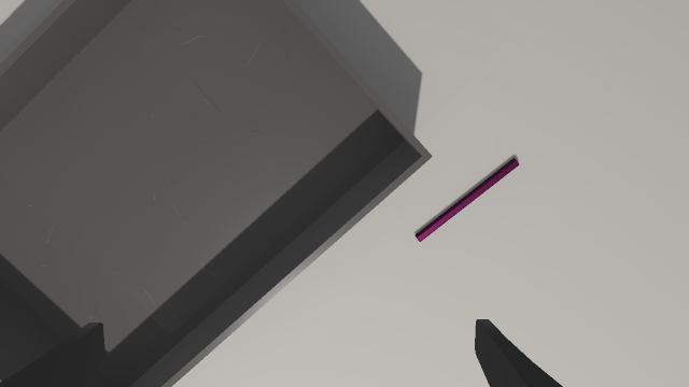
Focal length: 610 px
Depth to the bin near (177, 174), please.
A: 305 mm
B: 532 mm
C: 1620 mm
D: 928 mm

A: 305 mm

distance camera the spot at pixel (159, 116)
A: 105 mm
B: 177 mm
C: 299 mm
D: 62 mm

C: 299 mm

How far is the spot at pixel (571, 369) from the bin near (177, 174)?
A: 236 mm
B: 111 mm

A: 236 mm

